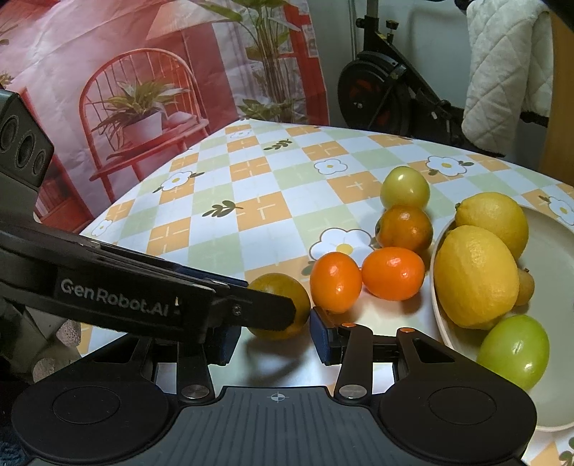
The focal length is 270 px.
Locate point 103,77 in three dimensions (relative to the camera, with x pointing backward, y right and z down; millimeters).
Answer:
(-569, -533, -538)

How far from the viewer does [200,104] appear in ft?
2.582

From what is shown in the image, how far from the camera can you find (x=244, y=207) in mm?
292

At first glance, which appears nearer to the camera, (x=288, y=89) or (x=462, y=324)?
(x=462, y=324)

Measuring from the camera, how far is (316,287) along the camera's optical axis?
6.61 inches

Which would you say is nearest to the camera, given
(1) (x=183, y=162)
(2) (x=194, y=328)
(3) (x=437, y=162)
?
(2) (x=194, y=328)

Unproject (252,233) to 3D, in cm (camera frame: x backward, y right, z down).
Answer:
(-25.7, -2.3, -1.7)

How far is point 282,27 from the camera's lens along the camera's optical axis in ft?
2.348

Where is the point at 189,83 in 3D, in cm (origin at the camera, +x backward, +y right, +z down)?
(-72.5, -28.4, -55.1)

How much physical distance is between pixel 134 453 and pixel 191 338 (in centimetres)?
4.9

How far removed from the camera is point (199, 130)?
84.1cm

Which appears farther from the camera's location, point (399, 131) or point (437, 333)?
point (399, 131)

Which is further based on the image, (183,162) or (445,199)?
(183,162)

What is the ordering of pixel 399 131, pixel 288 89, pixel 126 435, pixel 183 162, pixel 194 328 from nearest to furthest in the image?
pixel 126 435 → pixel 194 328 → pixel 183 162 → pixel 288 89 → pixel 399 131

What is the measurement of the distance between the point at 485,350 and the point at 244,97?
97.4cm

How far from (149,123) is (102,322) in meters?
0.889

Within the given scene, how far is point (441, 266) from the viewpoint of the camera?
13.9 cm

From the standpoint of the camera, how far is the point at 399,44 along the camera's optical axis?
91.6 cm

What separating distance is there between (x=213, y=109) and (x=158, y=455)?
966mm

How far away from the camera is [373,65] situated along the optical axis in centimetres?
87.5

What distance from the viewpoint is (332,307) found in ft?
0.534

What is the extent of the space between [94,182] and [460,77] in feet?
5.036

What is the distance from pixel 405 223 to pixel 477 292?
75mm
